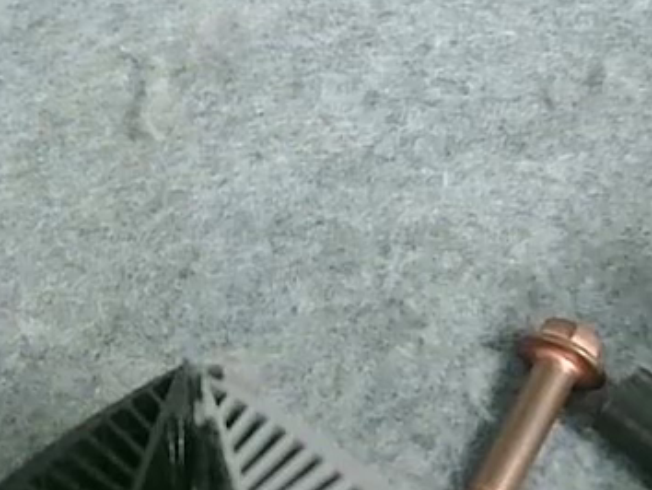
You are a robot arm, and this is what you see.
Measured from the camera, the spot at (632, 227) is 9.1 inches away.
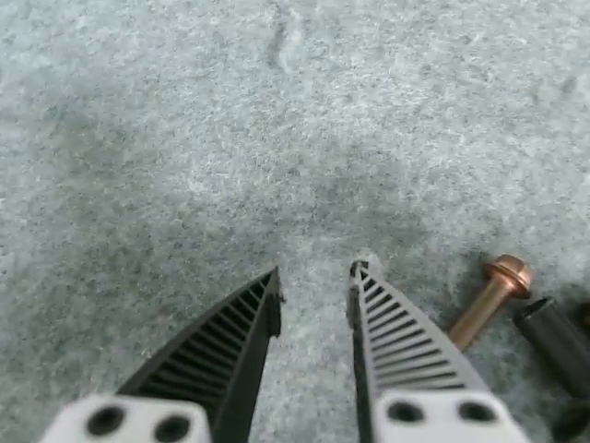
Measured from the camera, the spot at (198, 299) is 6.8 inches away.
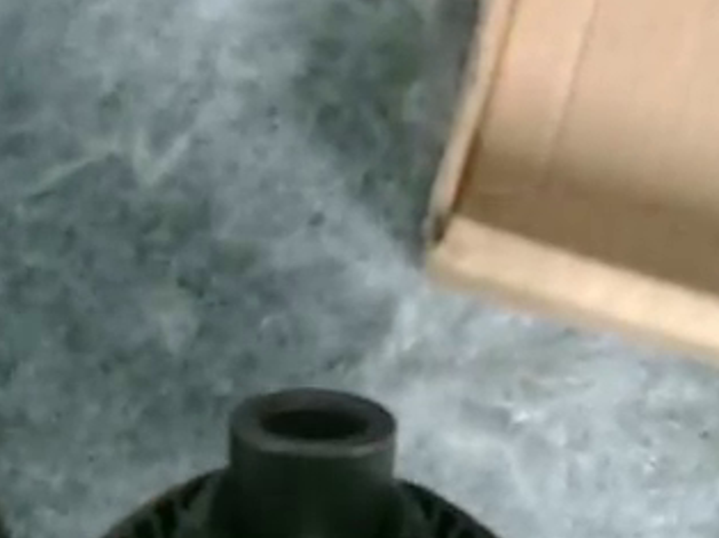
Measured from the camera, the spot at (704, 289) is 5.7 inches away.
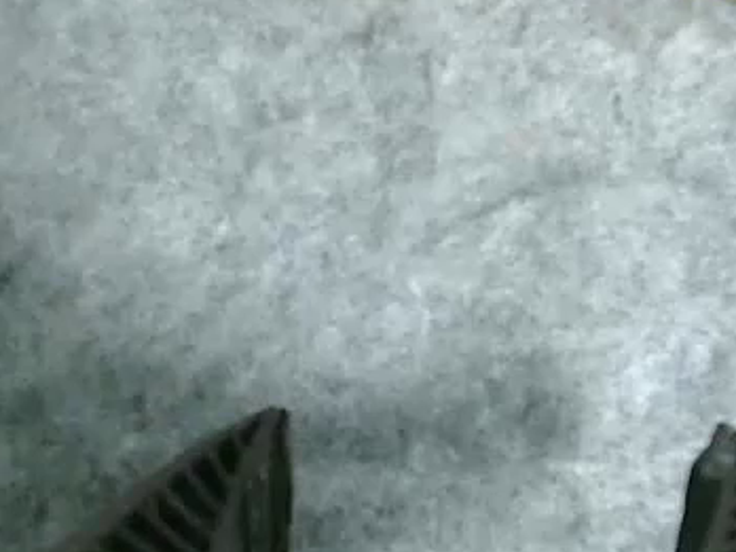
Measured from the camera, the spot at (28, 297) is 5.7 inches away.
